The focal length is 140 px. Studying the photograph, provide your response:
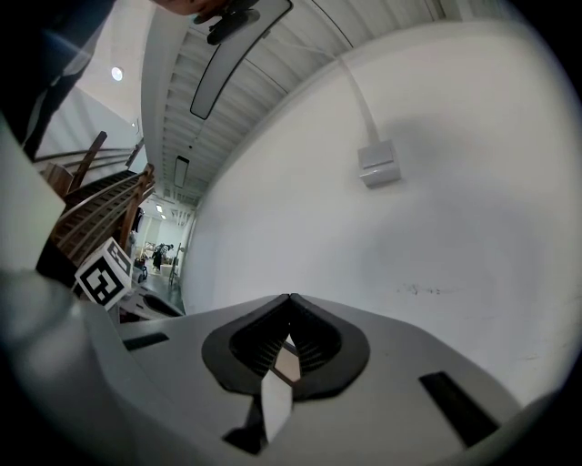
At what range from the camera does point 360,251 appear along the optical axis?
10.42 inches

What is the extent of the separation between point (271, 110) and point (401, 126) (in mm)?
1312

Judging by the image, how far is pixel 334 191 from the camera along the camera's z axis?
0.352 metres

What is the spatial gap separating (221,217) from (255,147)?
2.091ft

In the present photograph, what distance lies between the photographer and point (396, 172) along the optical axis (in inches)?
8.85

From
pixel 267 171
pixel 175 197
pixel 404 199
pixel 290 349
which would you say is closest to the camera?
pixel 404 199

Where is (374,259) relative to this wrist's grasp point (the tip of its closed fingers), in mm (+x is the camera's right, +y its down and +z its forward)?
(168, 8, 133)

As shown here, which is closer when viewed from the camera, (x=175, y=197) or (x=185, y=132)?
(x=185, y=132)

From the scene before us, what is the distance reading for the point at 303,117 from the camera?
589mm

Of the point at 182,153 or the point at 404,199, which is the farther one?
the point at 182,153

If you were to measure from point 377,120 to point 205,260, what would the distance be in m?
1.539

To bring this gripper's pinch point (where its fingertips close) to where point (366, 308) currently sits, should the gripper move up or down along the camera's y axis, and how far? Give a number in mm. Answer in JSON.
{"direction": "down", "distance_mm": 100}

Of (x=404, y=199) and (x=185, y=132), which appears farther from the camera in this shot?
(x=185, y=132)

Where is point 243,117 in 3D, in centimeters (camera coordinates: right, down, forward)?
(-54.7, -125.8, 126.4)

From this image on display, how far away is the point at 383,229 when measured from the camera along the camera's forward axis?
0.794 ft

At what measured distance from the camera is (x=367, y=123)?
0.316 meters

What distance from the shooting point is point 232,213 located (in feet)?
2.943

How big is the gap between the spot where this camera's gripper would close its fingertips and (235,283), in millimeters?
614

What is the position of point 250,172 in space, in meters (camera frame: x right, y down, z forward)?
(-0.276, -0.378, 0.868)

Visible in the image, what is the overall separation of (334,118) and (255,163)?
583mm

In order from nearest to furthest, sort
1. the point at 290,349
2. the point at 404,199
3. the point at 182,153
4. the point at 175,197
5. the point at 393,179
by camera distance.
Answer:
the point at 404,199, the point at 393,179, the point at 290,349, the point at 182,153, the point at 175,197

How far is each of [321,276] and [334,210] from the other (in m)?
0.166

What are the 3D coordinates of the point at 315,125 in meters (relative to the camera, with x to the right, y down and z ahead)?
(0.101, -0.440, 0.499)

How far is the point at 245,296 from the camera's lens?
1.724 ft

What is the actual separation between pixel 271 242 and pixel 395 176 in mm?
416

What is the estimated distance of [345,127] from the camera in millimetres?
377

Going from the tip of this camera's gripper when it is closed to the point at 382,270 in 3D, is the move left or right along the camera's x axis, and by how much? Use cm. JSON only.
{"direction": "right", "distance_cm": 17.8}
